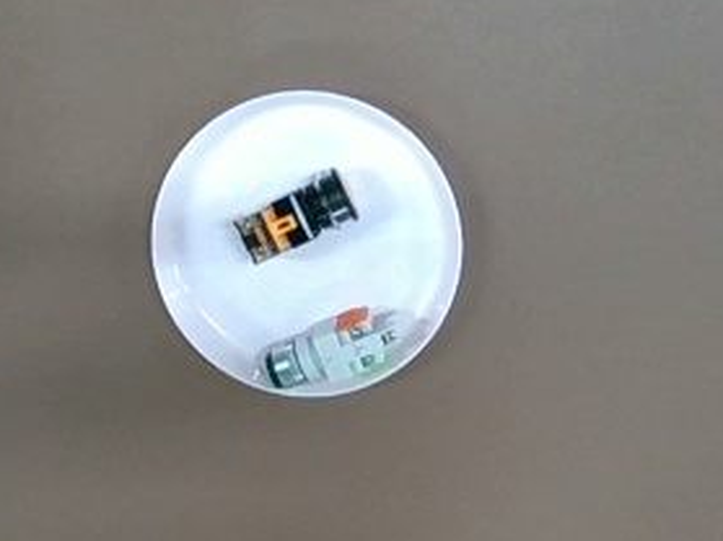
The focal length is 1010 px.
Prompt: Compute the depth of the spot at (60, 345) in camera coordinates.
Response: Approx. 0.633 m.

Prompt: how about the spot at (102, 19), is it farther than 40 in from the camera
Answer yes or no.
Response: No.

